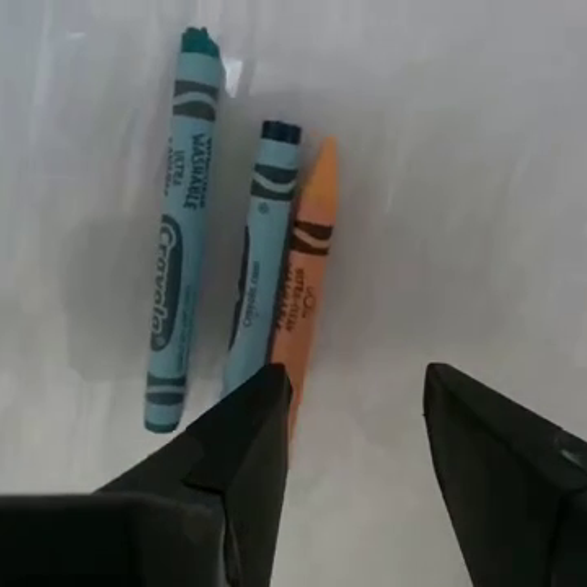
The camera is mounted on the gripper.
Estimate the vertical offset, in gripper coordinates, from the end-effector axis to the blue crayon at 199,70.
Up: 2.5 inches
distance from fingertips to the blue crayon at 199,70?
Around 2.9 inches
